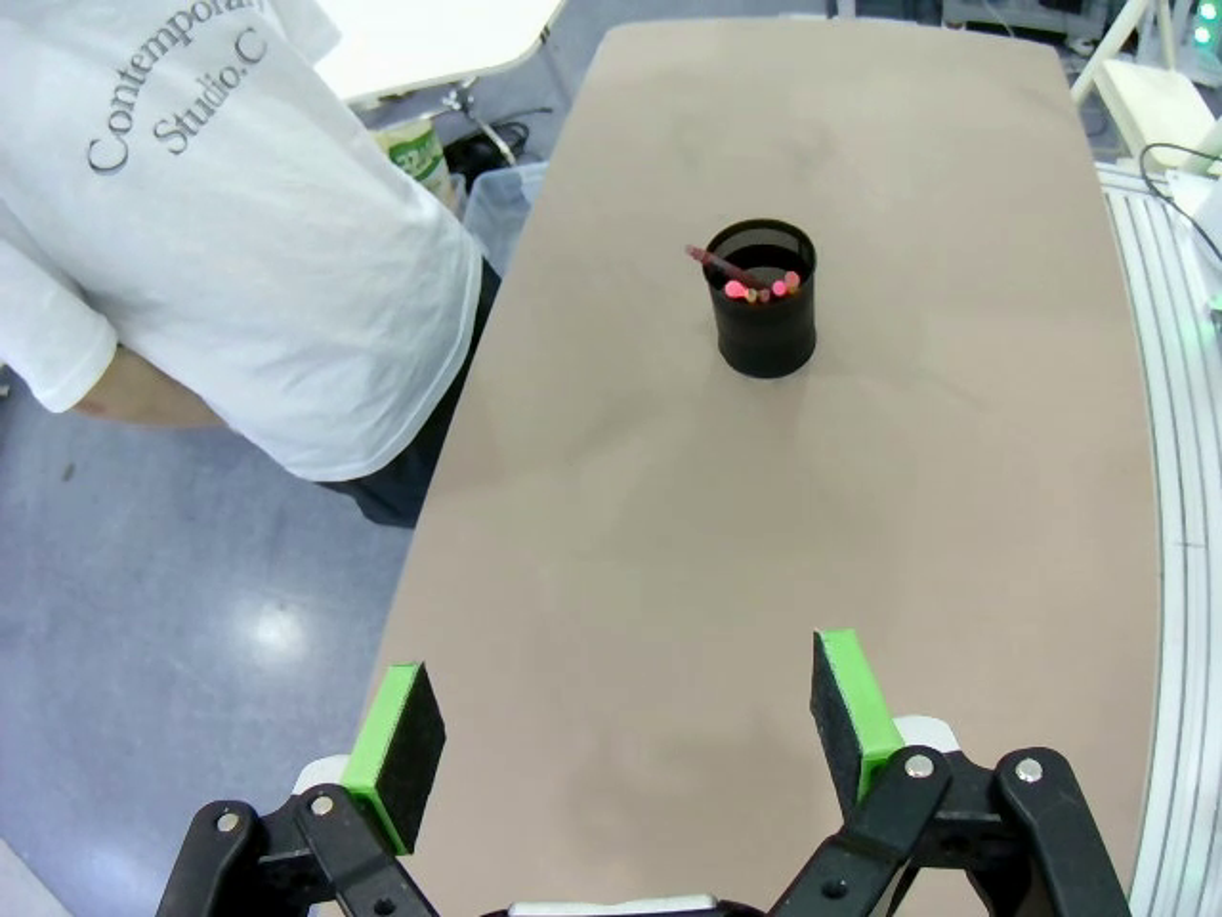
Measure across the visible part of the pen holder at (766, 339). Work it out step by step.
True size ≈ 12.3 cm
Opposite edges: (760, 220), (760, 377)
Size in the image = 377 − 220 = 157 px
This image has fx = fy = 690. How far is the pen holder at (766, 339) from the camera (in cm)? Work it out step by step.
Depth = focal length × true size ÷ size in the image = 690 × 12.3 ÷ 157 = 54.1 cm
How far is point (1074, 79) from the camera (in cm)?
171.4
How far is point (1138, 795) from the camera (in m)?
0.348
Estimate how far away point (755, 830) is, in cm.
41.8
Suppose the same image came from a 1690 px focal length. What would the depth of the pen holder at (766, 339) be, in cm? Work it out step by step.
Depth = focal length × true size ÷ size in the image = 1690 × 12.3 ÷ 157 = 132.4 cm
